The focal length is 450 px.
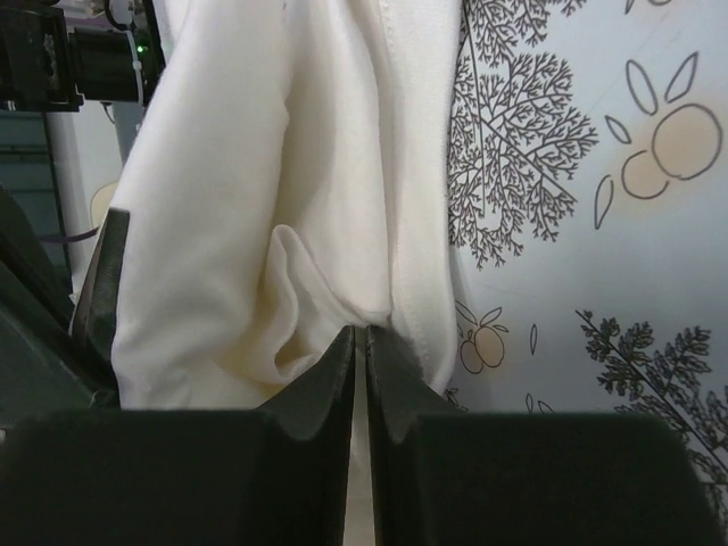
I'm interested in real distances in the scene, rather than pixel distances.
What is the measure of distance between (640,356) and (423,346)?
2.19 inches

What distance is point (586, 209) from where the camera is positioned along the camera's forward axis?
0.084 m

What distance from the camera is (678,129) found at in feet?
0.228

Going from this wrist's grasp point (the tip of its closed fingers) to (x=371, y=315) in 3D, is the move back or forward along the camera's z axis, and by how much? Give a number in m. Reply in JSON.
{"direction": "back", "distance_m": 0.019}

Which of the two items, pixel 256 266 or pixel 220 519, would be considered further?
pixel 256 266

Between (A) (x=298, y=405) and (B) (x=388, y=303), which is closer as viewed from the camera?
(A) (x=298, y=405)

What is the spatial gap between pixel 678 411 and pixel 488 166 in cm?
6.1

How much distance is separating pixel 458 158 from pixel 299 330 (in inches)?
2.95

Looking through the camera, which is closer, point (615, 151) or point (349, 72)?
point (615, 151)

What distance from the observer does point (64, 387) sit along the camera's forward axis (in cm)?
9.4

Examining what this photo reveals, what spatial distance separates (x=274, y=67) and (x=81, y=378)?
9.5cm

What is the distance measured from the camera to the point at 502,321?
4.17 inches

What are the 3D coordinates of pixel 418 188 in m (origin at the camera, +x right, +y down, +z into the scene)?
(0.014, -0.024, 0.120)

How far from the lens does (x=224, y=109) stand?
0.389ft

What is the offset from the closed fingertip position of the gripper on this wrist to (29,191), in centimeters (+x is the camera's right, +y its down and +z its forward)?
(-161.5, -43.5, 197.9)

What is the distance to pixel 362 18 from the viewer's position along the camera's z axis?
0.410 ft

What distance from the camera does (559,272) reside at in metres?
0.091

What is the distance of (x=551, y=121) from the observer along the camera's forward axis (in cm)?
8.8

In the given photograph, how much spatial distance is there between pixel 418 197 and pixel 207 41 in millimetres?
67

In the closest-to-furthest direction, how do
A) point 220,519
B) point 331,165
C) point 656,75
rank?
1. point 220,519
2. point 656,75
3. point 331,165

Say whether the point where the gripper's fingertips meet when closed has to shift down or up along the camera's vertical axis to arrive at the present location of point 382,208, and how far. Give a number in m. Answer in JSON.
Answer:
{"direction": "up", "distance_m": 0.038}

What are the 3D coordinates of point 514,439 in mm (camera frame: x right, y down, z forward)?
(11, 12, 32)

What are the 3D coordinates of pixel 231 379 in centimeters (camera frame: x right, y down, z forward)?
(-4.0, 3.0, 13.4)

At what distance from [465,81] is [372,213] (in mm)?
41

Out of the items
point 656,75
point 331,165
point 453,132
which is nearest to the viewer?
point 656,75

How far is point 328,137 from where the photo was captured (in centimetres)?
13.6

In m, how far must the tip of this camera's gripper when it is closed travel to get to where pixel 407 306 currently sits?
0.030
